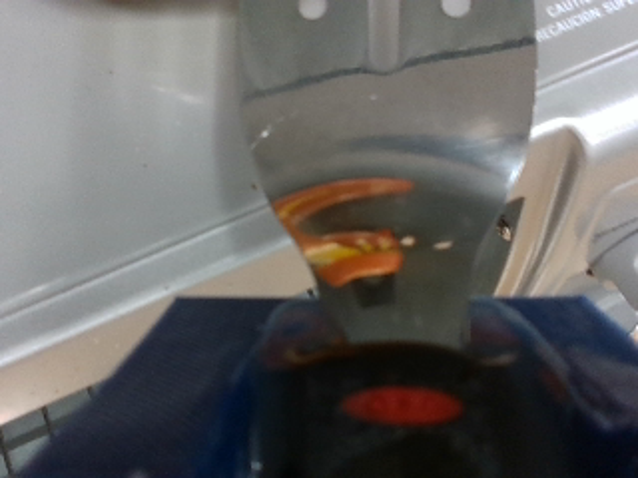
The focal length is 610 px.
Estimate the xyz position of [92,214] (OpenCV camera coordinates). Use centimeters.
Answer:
(-4.9, -0.5, 12.8)

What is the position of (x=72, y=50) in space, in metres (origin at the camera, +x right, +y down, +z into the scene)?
(-0.057, -0.042, 0.137)

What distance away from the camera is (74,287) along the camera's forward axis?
0.125 meters

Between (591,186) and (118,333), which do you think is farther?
(591,186)

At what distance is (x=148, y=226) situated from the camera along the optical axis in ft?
0.418

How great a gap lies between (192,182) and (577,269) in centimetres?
13.4

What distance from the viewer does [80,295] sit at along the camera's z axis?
0.125 meters

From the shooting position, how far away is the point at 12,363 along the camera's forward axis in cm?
12.3

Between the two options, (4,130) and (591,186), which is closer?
(4,130)

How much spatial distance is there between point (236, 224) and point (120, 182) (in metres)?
0.026

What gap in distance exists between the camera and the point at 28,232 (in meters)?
0.127

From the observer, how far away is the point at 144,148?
13.1 cm

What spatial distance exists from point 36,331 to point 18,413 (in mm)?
24

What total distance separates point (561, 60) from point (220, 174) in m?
0.082

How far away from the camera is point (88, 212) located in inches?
5.04

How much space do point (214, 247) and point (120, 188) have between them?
24 millimetres

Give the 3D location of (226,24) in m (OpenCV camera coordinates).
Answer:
(-0.024, -0.049, 0.140)

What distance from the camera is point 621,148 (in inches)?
5.72

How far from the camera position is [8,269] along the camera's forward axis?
0.125 metres

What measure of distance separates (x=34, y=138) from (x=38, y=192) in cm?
1.2
